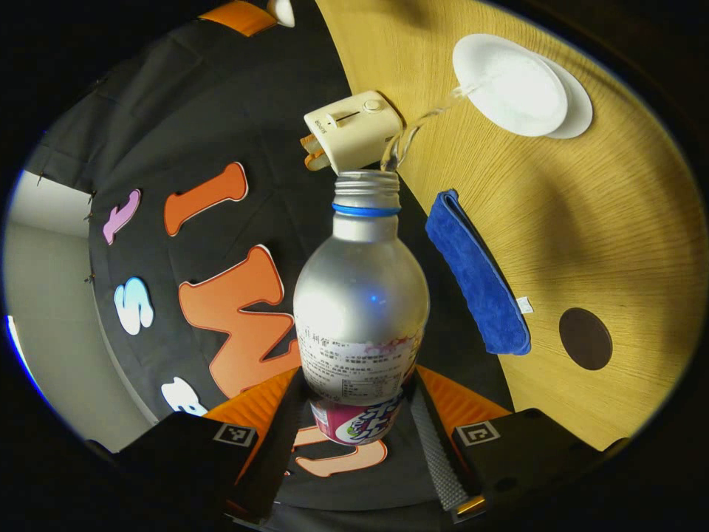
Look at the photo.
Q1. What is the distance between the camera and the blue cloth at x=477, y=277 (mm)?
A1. 341 millimeters

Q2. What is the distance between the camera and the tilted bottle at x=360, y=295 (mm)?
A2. 78 millimeters

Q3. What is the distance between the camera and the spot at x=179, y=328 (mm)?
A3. 507 millimeters

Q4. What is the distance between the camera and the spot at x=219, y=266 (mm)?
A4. 529 millimeters

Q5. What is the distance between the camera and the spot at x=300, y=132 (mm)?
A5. 475 millimeters

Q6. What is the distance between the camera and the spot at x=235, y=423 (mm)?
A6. 68 millimeters

